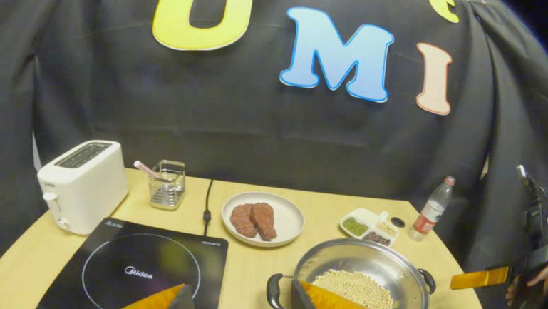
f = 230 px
Could you figure out which of the pot @ 358,275 and the induction cooktop @ 130,279 is farther away?
=> pot
Is the surface at 125,248 at less than 7 inches from the camera? (Y/N)
=> N
What's nearer the camera in this picture, the surface at 398,178 or the surface at 297,16?
=> surface at 297,16
What depth does the camera see the surface at 70,161 at, in inches?
=> 14.6
